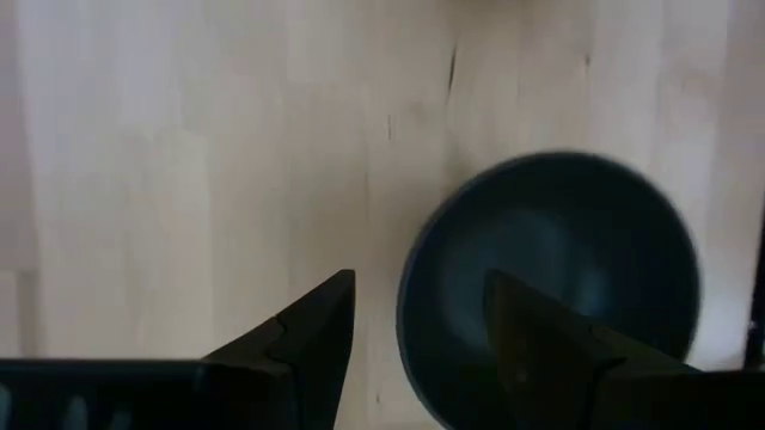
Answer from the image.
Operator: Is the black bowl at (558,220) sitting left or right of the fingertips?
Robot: right
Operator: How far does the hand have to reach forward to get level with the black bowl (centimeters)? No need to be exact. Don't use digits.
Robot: thirteen centimetres
